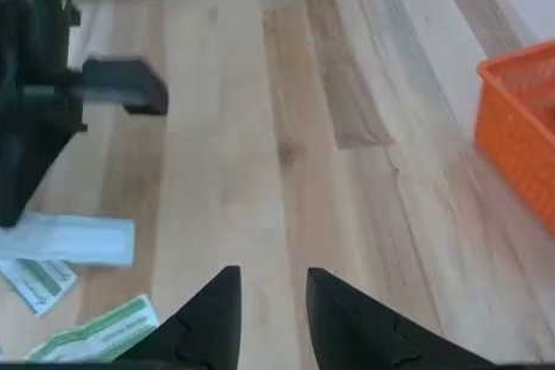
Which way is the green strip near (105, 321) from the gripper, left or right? left
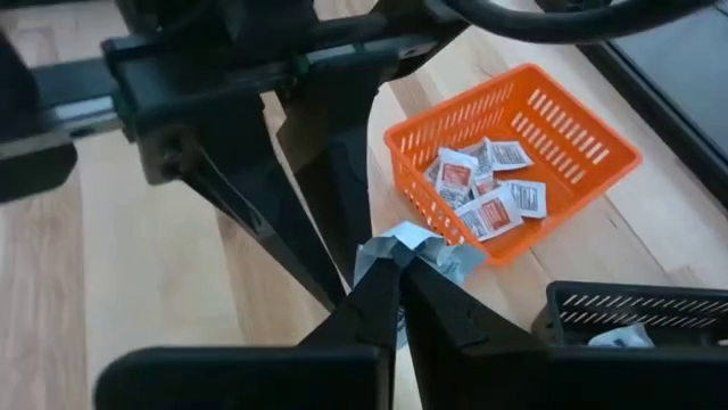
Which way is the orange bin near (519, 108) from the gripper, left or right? right
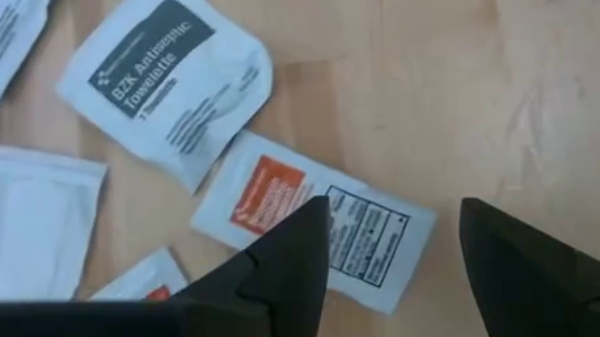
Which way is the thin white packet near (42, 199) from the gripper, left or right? left
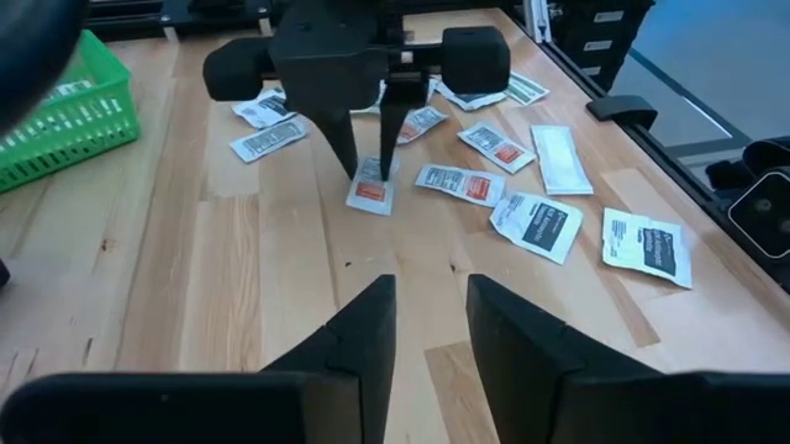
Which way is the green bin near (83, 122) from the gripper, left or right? left
